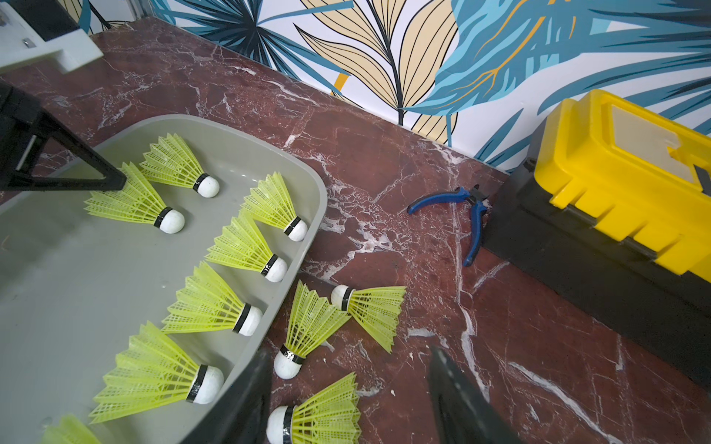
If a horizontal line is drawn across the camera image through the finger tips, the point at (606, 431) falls below it.
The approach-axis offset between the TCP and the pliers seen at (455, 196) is 30.7 cm.
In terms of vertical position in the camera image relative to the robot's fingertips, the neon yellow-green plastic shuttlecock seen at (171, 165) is further up.
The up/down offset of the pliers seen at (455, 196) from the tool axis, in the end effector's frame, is 5.9 cm down.
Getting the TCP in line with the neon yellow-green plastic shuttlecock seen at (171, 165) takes 21.8 cm to the left and 0.7 cm up.
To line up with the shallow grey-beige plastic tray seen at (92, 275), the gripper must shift left.
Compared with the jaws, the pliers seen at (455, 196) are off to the right.
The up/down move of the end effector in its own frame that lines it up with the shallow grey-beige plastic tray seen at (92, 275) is 7.7 cm down.
